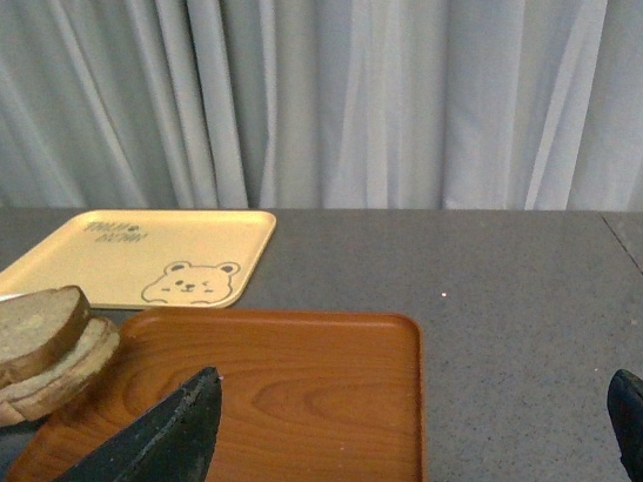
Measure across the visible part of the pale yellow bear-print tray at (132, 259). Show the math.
True size ~ 31.7 cm
Edge pixels: (18, 259), (258, 259)
Size in pixels = 258 - 18 = 240 px
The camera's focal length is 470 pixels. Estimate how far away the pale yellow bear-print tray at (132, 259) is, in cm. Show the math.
Distance from the camera = focal length * true size / size in pixels = 470 * 31.7 / 240 = 62.1 cm
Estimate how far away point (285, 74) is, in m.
0.624
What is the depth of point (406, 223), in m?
0.691
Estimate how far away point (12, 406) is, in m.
0.333
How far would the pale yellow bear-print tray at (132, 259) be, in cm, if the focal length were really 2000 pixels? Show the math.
Distance from the camera = focal length * true size / size in pixels = 2000 * 31.7 / 240 = 264.2 cm
